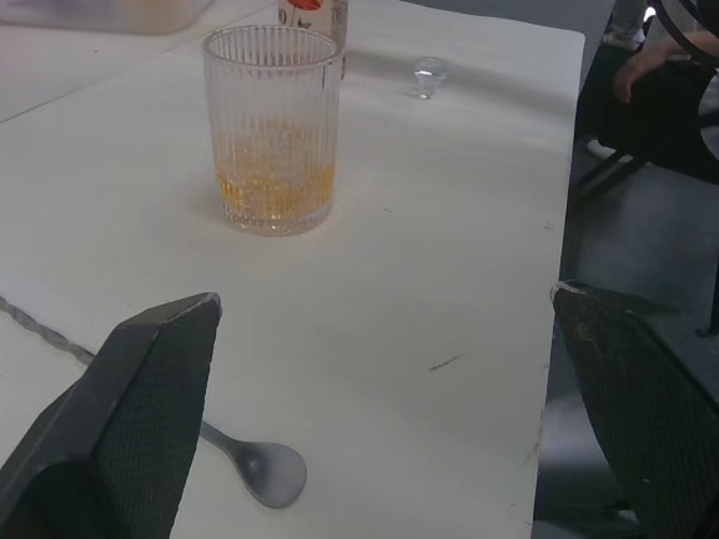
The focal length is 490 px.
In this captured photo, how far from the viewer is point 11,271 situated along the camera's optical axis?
0.801 feet

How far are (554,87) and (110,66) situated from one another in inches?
17.10

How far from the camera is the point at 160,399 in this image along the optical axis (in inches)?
2.80

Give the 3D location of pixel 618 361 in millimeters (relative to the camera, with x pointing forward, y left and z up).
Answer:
(81, -42, -15)

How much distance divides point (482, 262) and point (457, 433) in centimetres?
11.2

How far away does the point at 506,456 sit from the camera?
0.19 metres

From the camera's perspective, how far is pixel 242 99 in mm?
231

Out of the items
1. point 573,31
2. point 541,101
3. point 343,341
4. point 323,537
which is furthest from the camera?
point 573,31

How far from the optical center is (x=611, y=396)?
0.08 m

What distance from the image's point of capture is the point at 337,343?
0.744 feet

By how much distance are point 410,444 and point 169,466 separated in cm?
13.2

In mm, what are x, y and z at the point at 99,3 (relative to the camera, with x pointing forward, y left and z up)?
(472, 256, 262)

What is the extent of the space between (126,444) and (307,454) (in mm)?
131

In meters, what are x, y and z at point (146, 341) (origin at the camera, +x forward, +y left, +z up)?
(0.071, 0.031, -0.010)

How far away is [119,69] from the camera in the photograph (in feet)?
1.51

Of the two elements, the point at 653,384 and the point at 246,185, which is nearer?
the point at 653,384

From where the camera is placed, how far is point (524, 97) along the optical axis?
46.8 cm

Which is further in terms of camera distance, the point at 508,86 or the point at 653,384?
the point at 508,86

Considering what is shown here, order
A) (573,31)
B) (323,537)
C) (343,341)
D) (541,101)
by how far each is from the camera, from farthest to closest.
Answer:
(573,31) → (541,101) → (343,341) → (323,537)

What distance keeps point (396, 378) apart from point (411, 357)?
0.046 ft

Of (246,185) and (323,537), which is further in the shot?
(246,185)

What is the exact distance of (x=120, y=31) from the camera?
499mm

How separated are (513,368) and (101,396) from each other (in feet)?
0.63
